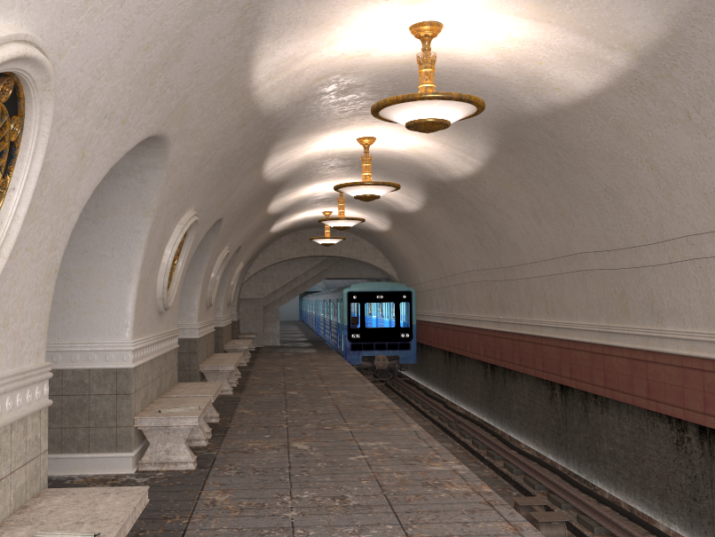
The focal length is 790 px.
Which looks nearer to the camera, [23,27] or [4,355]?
[23,27]

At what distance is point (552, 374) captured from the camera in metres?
12.3

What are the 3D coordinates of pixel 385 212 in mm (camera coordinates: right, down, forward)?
(683, -1376, 19392)

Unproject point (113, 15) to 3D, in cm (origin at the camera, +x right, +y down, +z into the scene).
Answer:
(-117, -121, 370)

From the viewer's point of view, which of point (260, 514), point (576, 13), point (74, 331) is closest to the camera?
point (260, 514)

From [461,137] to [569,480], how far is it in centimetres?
502

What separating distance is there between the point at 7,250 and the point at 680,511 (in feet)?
25.4

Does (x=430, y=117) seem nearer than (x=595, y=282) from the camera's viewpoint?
Yes

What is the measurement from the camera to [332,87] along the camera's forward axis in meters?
8.51

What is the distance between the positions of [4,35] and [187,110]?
3.27 m

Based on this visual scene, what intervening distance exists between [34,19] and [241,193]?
28.9ft

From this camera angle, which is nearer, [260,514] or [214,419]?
[260,514]

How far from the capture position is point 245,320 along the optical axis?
2738 centimetres

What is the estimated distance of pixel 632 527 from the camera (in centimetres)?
909

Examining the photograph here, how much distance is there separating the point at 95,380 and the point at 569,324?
6945 millimetres

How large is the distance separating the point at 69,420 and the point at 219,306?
1205 centimetres

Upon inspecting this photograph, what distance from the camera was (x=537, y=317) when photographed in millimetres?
12972

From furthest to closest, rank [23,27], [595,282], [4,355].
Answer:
[595,282] → [4,355] → [23,27]

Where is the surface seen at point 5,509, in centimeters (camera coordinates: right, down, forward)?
(-177, 121, 389)

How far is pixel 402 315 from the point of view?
76.1ft

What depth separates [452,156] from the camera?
11.9m

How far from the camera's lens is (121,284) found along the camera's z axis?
7.28m

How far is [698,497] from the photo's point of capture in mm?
8322
